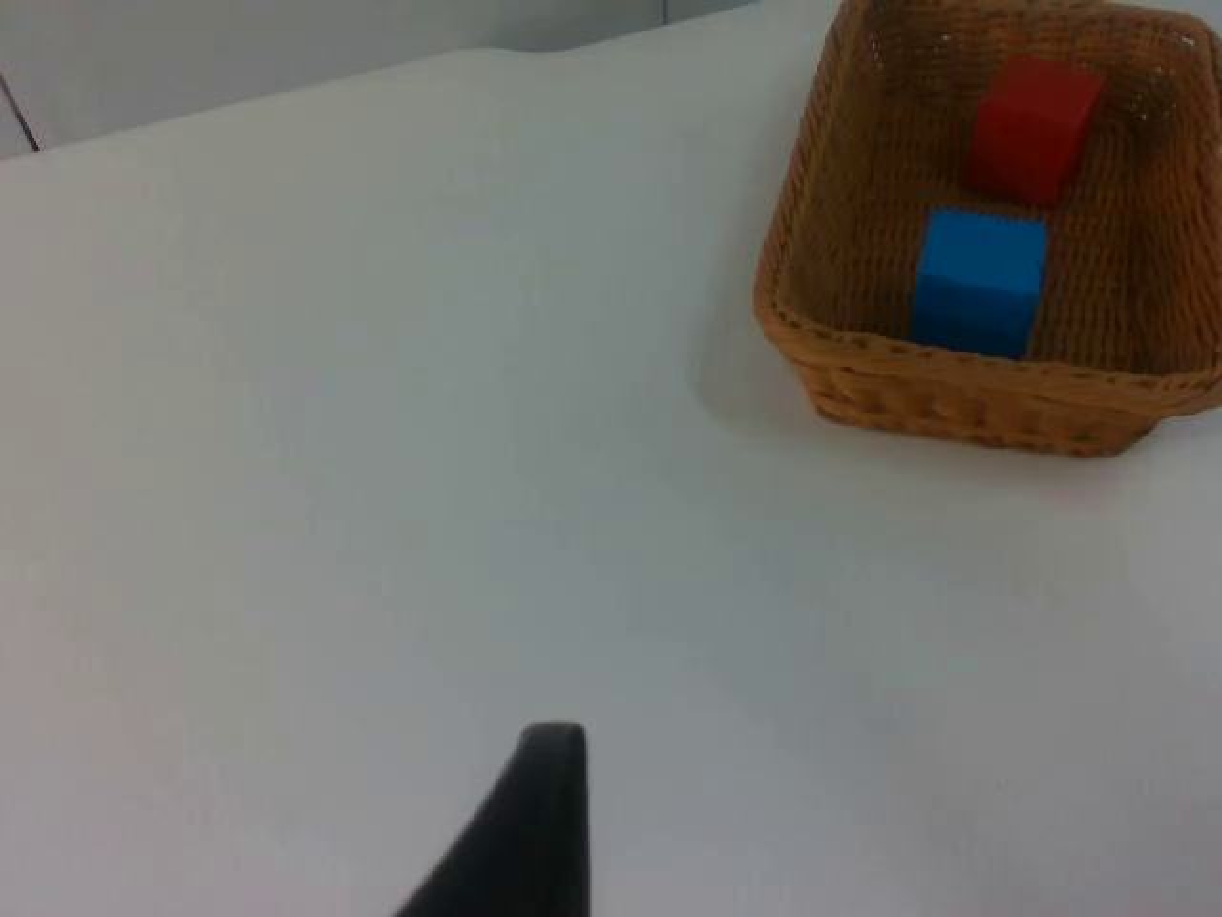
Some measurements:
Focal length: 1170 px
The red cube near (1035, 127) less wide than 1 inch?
no

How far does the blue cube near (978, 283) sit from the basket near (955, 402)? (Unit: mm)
approximately 51 millimeters

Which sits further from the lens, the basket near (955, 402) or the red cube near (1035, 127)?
the red cube

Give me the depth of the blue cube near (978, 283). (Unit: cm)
approximately 48.4 centimeters

